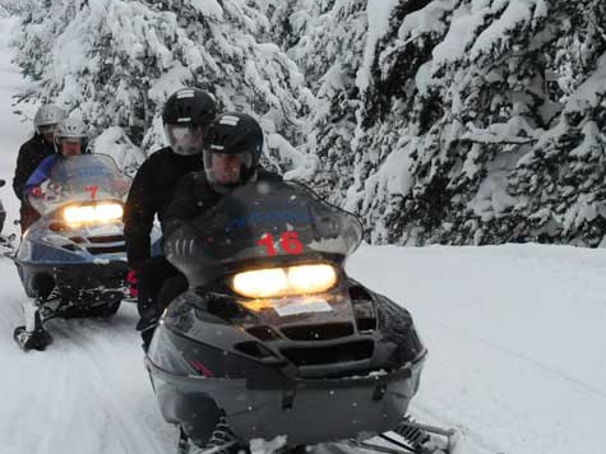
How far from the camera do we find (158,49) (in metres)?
17.5

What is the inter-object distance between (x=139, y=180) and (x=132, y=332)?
287cm

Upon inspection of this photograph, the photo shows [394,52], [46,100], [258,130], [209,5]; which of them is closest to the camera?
[258,130]

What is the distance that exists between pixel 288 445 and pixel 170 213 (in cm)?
157

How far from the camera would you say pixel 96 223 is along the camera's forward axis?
8233 millimetres

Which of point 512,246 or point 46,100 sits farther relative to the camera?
point 46,100

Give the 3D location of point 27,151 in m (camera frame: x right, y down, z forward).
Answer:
(-3.14, -0.86, 9.95)

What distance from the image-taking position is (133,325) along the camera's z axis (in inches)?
336

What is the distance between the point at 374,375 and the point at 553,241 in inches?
296

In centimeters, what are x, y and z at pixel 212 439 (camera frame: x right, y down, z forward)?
(-43, 99, 421)

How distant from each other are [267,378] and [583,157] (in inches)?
248

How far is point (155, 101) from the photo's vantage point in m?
18.4

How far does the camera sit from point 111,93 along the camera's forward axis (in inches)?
751

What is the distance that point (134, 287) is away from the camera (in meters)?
5.59

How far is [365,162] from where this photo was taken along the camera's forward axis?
46.9ft

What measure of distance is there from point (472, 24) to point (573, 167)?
6.09 feet

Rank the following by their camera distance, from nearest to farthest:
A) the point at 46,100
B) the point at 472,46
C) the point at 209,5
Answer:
the point at 472,46
the point at 209,5
the point at 46,100

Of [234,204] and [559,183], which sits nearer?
[234,204]

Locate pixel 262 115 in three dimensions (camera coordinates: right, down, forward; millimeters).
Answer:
(-922, -2487, 19830)

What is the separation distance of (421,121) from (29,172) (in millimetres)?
4667

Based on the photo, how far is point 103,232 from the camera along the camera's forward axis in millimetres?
8127

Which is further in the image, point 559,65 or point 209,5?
point 209,5

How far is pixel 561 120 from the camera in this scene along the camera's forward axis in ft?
30.8
